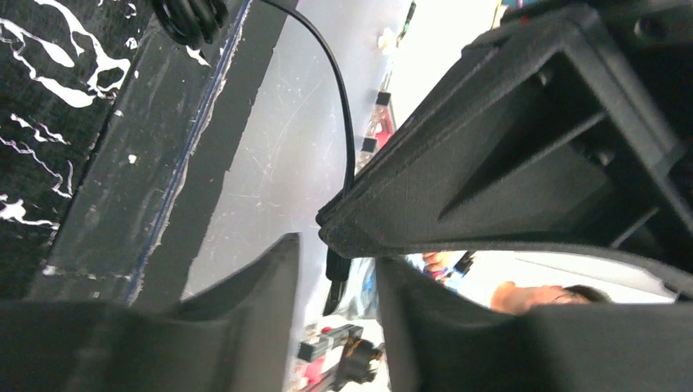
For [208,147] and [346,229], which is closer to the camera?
[346,229]

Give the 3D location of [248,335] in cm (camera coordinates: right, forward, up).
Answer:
(-1.7, 6.7, -2.6)

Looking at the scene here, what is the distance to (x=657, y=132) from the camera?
8.5 cm

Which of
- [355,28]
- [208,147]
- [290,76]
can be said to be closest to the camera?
[208,147]

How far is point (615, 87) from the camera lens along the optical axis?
0.264ft

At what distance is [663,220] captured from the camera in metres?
0.10

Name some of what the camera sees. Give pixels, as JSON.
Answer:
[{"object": "thin black cable", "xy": [347, 122]}]

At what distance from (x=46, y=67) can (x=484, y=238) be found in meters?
0.21

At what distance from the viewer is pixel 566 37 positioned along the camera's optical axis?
77 millimetres

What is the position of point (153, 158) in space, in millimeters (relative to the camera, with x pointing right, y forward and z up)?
(-128, 241, 28)

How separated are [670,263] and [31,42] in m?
0.27

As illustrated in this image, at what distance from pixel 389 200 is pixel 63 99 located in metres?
0.18

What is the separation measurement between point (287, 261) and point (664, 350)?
9.4 cm

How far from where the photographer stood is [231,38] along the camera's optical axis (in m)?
0.28

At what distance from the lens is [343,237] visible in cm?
10.6

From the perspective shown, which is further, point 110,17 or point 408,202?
point 110,17

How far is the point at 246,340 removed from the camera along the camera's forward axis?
0.07 metres

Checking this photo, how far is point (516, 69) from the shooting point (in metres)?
0.08
